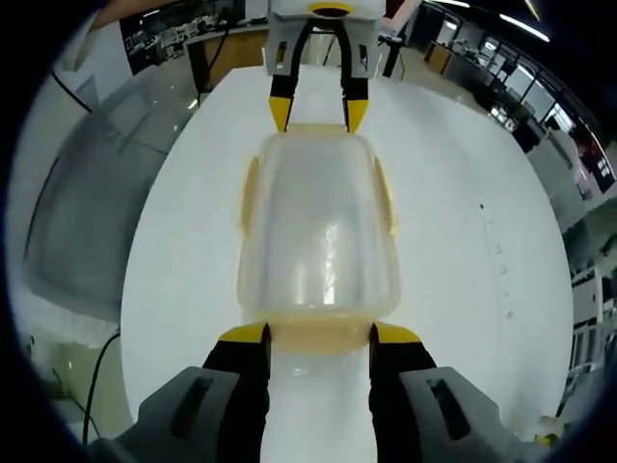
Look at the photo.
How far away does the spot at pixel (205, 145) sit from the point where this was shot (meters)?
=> 0.293 meters
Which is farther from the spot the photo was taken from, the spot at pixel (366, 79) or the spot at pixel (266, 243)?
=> The spot at pixel (266, 243)
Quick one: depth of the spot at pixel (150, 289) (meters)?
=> 0.191 meters
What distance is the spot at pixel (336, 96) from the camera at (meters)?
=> 0.383 meters
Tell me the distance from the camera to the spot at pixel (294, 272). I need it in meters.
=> 0.189 meters
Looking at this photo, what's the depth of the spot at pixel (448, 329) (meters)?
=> 0.205 meters
